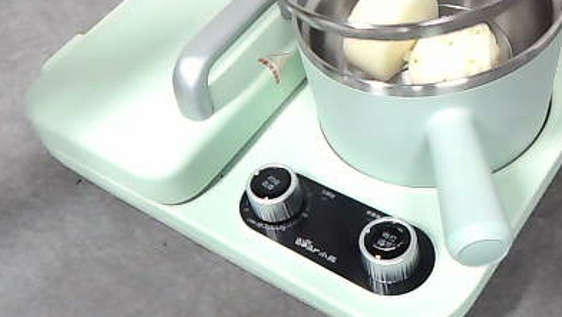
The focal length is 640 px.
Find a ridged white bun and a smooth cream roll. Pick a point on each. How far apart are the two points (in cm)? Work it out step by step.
Ridged white bun: pixel (453, 50), depth ≈ 35.6 cm
Smooth cream roll: pixel (386, 15), depth ≈ 38.2 cm
Difference across the image ≈ 4.4 cm
Depth difference = 38.2 − 35.6 = 2.6 cm
Total distance = √(difference across the image² + depth difference²) = √(4.4² + 2.6²) = 5.1 cm
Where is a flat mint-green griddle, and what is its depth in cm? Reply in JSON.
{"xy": [142, 75], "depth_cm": 45.2}
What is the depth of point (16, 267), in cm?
49.3
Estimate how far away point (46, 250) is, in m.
0.50
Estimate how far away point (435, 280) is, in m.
0.36
